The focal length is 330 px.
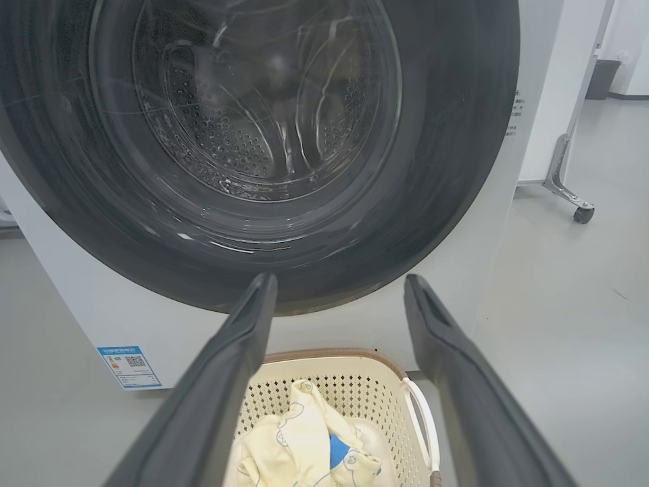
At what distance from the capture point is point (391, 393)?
44.4 centimetres

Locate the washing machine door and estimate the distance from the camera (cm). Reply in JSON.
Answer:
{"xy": [447, 169], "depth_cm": 31.9}

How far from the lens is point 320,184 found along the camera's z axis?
40.2 centimetres

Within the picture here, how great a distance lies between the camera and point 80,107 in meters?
0.312

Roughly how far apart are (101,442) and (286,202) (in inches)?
18.70

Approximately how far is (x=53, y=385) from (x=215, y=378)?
746mm

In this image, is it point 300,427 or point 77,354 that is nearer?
point 300,427

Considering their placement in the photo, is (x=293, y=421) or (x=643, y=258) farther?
(x=643, y=258)

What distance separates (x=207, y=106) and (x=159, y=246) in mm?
163

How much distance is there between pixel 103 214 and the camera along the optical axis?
35.2 cm

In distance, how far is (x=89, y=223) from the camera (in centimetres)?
35.1

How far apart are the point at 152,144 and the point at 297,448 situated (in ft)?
1.200

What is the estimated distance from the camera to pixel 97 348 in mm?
499

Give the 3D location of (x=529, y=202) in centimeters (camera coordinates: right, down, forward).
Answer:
(70.8, -14.1, 111.2)

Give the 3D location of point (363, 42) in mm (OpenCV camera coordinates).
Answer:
(36, -186, 301)

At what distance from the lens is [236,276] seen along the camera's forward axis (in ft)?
1.285

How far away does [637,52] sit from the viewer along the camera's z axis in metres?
2.492

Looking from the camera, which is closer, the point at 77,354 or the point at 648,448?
the point at 648,448
